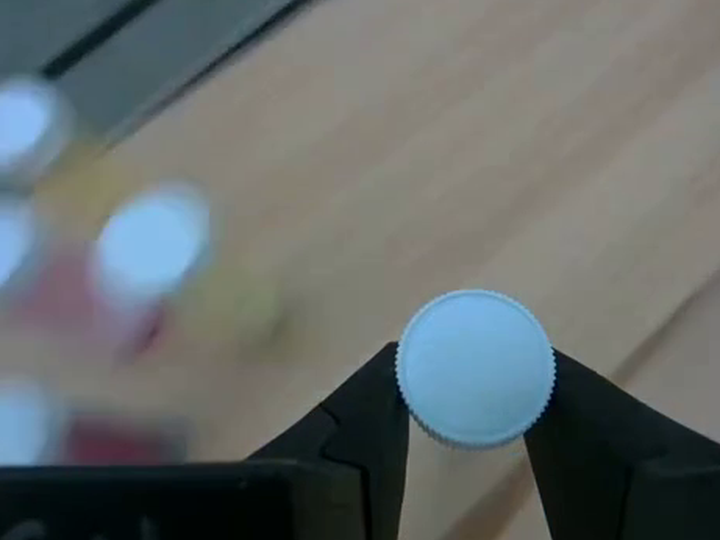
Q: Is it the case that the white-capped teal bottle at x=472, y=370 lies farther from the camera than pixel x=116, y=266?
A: no
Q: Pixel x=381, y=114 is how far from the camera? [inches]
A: approximately 7.8 in
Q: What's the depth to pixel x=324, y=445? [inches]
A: approximately 2.5 in
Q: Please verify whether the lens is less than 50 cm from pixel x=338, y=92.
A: yes
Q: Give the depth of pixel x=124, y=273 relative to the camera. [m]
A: approximately 0.118 m
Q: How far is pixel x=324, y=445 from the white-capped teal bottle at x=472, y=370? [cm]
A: approximately 2.9 cm
